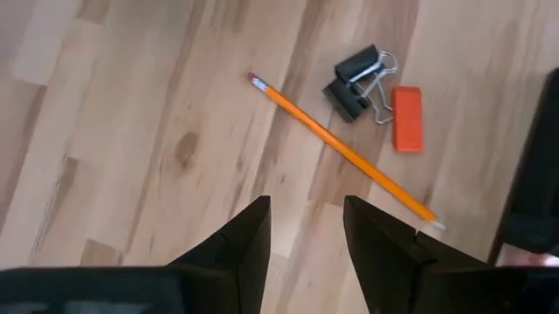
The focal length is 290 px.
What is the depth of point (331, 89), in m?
0.211
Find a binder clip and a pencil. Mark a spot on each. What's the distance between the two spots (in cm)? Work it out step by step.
Binder clip: pixel (363, 69), depth ≈ 21.0 cm
Pencil: pixel (333, 140), depth ≈ 22.0 cm
Gap in the image plane ≈ 5.6 cm
Depth gap = 22.0 - 21.0 = 1.0 cm
Straight-line distance = √(gap in the image plane² + depth gap²) = √(5.6² + 1.0²) = 5.7 cm
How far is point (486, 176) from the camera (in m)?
0.205
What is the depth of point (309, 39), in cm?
23.4
